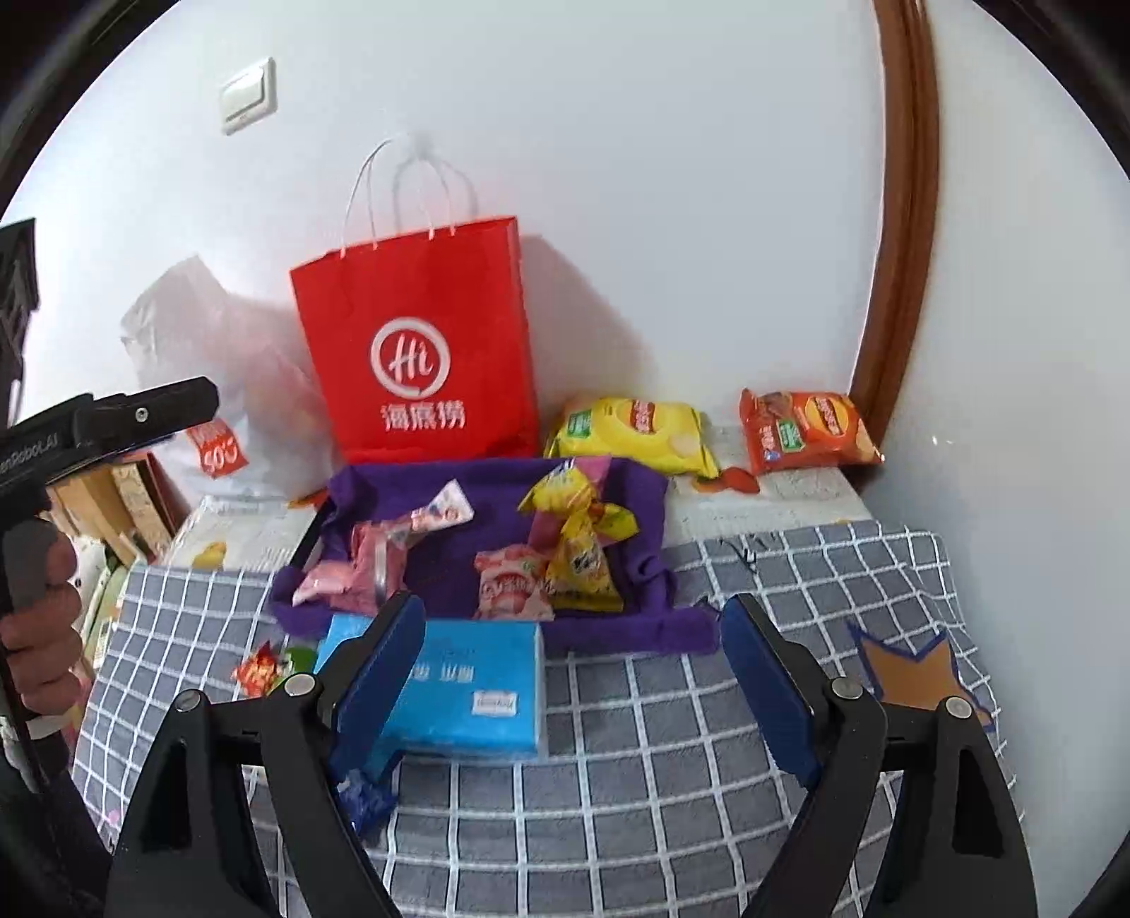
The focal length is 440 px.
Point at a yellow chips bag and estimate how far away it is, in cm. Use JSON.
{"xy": [636, 431], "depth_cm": 47.8}
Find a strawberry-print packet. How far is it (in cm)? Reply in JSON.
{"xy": [513, 583], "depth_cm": 33.6}
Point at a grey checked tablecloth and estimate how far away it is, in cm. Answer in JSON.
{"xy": [636, 777], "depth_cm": 23.3}
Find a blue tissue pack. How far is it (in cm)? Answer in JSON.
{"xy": [474, 686], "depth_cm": 23.4}
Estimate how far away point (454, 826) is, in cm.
20.4
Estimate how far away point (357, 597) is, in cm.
30.9
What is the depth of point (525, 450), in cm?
45.9
